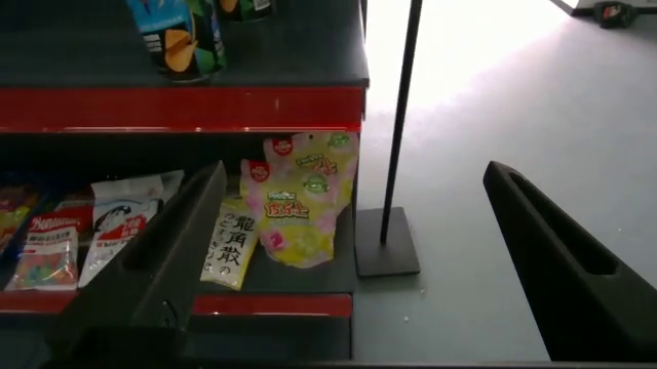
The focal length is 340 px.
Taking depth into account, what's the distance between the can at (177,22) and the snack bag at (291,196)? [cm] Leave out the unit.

33.4

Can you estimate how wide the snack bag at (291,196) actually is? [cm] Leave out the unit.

14.7

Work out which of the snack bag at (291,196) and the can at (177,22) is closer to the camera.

can

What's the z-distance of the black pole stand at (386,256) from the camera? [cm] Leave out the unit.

120.7

